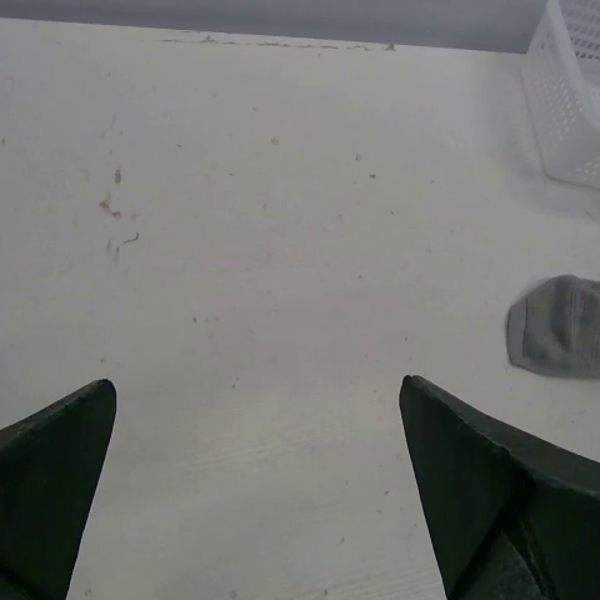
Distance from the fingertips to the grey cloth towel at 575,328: 41 centimetres.
